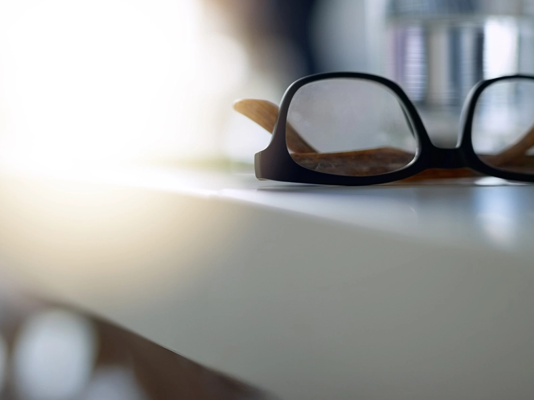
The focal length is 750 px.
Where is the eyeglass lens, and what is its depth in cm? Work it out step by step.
Pixel: (349, 128)
Edges: (286, 118), (416, 140)
Apparent span = √((416 - 286)² + (140 - 118)²) = 132 px
Actual span ≈ 5.2 cm
Distance = focal length · actual span / apparent span = 750 · 5.2 / 132 = 29.5 cm
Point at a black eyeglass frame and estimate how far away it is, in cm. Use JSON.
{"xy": [427, 152], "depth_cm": 26.5}
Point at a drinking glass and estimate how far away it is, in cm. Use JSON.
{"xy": [450, 33], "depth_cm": 41.6}
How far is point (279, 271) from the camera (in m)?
0.18
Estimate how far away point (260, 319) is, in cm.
17.7
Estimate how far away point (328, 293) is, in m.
0.17
